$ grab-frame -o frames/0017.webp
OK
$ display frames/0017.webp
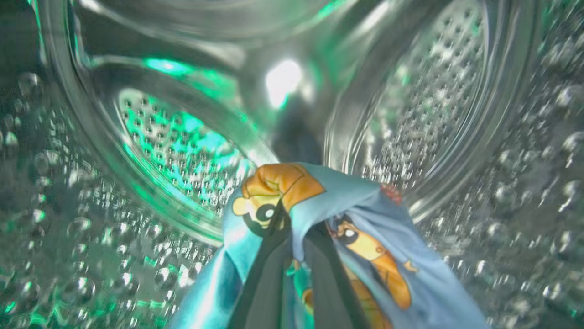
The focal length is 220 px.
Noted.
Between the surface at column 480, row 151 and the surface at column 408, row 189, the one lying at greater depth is the surface at column 408, row 189.
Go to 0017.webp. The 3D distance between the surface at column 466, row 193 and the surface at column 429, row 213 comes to 5.4 centimeters.
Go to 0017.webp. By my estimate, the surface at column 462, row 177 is 28.4 centimeters from the camera.
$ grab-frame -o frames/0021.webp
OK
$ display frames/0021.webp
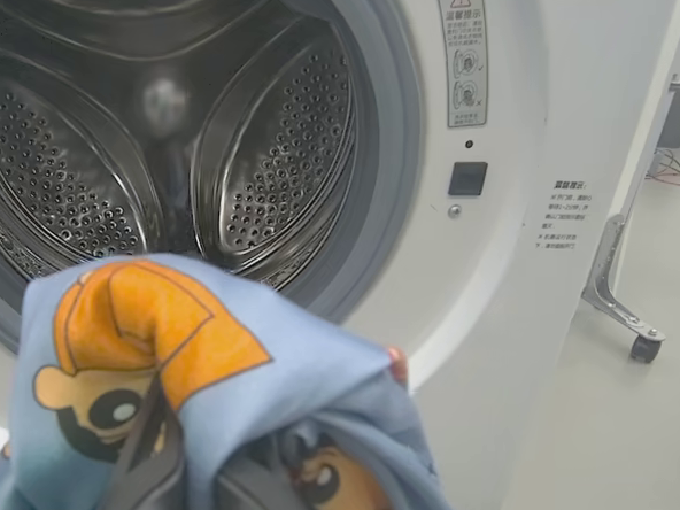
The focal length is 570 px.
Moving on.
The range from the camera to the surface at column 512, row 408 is 48.6 centimeters.
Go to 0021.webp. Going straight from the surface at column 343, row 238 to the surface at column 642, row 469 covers 71.4 centimeters.
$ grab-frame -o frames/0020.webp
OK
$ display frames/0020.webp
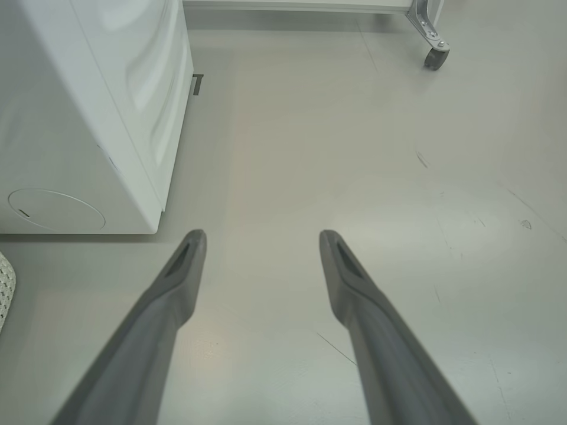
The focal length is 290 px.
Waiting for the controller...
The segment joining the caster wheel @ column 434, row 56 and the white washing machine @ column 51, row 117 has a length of 82.4 centimeters.
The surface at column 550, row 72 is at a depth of 81.4 centimeters.
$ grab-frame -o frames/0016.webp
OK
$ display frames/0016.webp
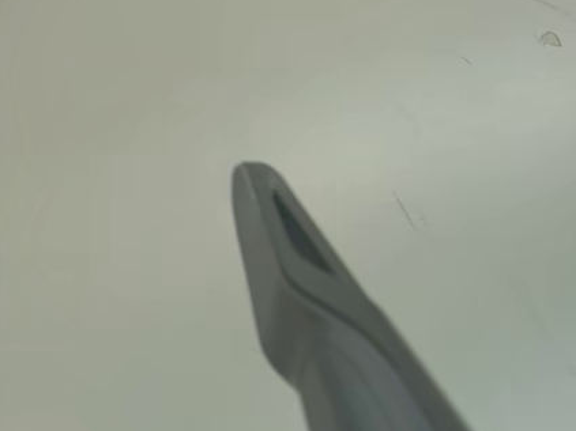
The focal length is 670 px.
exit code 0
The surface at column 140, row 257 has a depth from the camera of 49.3 centimeters.
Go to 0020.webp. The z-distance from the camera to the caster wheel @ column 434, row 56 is 73.6 centimeters.
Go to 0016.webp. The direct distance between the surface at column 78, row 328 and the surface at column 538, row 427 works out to 28.8 centimeters.
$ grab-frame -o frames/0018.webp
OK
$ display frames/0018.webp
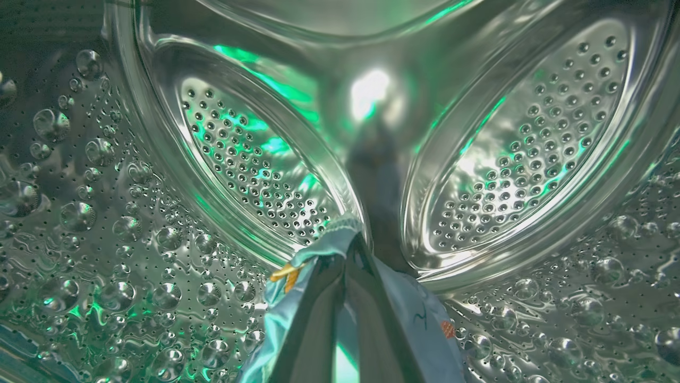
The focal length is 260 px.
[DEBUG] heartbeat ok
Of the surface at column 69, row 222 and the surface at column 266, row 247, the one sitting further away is the surface at column 266, row 247.
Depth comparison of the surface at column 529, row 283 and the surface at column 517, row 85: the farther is the surface at column 529, row 283.
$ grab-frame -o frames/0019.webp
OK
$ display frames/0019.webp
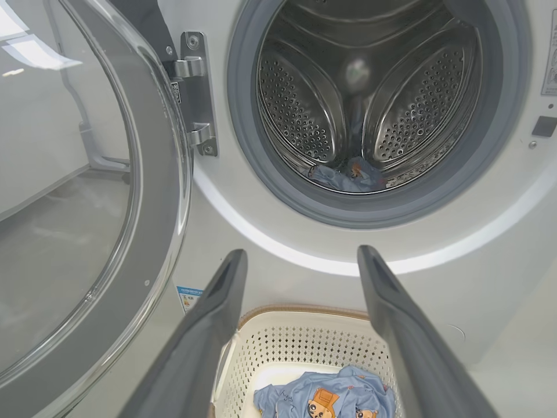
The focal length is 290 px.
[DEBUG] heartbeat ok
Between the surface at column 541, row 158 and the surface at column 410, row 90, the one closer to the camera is the surface at column 541, row 158.
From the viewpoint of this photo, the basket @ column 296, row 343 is 51.9 centimeters away.
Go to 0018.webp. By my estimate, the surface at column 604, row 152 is 24.5 centimeters from the camera.
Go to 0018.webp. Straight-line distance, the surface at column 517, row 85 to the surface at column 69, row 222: 41.2 centimeters.
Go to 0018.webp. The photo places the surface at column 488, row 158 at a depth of 27.3 centimeters.
